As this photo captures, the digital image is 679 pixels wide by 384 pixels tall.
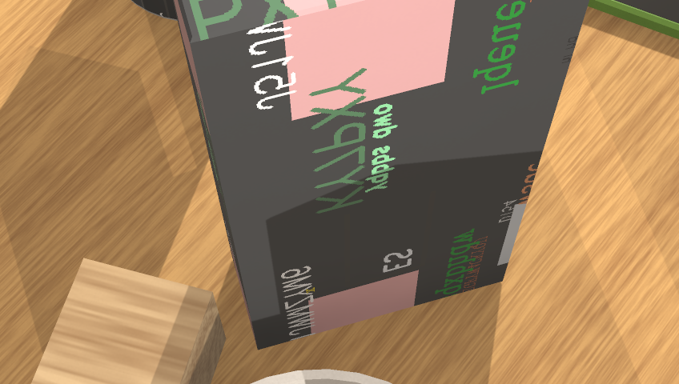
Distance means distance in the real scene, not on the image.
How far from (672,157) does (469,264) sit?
0.099 metres

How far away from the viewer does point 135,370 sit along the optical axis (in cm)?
33.6

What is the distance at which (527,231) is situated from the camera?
1.319ft

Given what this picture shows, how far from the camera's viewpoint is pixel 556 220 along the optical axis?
40.4 centimetres

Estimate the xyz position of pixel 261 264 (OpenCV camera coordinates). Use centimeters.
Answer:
(-2.2, 2.1, 32.2)

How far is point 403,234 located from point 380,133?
0.064m

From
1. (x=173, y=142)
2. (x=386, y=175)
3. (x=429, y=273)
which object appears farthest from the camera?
(x=173, y=142)

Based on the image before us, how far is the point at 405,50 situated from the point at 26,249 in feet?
0.673

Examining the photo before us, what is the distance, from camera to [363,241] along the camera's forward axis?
328 mm

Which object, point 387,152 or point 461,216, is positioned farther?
point 461,216

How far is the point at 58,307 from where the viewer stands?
1.281ft

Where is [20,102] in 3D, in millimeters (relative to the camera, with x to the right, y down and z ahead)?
(-120, -34, 428)

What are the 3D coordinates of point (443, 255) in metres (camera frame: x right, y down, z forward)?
(0.032, 0.020, 0.356)

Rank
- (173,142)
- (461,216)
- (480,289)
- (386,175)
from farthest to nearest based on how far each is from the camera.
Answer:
(173,142) → (480,289) → (461,216) → (386,175)

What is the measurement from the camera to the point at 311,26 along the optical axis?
228 mm

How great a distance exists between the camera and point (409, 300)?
0.382m

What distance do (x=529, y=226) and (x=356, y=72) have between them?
17.2cm

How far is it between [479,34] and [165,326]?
5.73 inches

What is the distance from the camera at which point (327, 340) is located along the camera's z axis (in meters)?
0.384

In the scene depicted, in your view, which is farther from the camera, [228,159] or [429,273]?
[429,273]

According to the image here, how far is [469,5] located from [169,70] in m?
0.217

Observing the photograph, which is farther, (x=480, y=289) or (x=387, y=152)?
(x=480, y=289)

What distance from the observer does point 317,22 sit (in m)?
0.227
